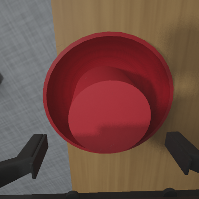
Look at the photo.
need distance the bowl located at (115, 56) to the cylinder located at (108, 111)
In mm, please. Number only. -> 58
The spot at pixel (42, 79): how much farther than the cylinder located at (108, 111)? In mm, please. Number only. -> 46
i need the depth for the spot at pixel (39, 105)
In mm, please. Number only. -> 162
